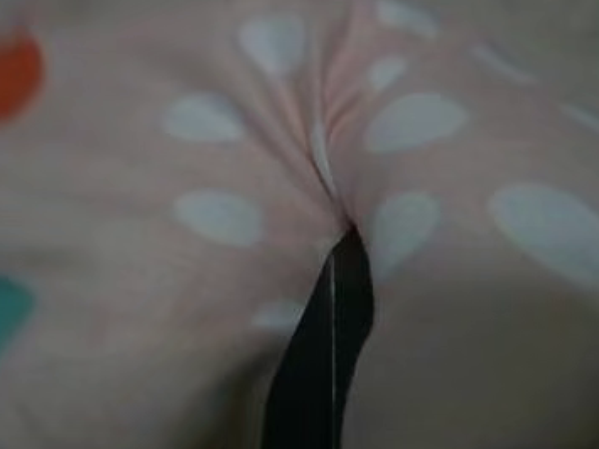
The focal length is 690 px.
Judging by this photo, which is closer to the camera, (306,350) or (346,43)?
(306,350)

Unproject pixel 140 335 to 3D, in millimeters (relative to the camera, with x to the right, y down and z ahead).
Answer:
(-22, 15, 99)

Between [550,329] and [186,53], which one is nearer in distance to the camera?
[550,329]

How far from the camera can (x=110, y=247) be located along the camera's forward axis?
0.11 metres

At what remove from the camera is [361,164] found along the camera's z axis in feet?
0.31

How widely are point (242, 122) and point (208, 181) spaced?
13mm

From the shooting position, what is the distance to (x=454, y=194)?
7.8cm

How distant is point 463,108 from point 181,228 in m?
0.05

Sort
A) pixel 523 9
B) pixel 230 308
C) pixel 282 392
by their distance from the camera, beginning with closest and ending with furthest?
pixel 282 392 → pixel 230 308 → pixel 523 9

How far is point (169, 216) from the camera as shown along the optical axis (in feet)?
0.36

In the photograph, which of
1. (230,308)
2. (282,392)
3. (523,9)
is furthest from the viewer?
(523,9)

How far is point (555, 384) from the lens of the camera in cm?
7.5

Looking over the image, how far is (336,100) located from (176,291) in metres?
0.04

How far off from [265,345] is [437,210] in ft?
0.12

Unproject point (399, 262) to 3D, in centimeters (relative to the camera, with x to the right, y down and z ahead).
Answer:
(1.1, 0.4, 7.8)

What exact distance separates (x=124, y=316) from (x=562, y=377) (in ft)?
0.19

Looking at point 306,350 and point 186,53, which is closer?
point 306,350

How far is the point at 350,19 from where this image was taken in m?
0.12

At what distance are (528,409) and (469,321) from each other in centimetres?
1.1

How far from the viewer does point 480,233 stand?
0.08 m

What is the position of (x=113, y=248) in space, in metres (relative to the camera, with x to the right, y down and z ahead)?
(-0.028, 0.003, 0.107)

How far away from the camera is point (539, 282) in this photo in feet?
0.25

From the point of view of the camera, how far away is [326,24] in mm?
122
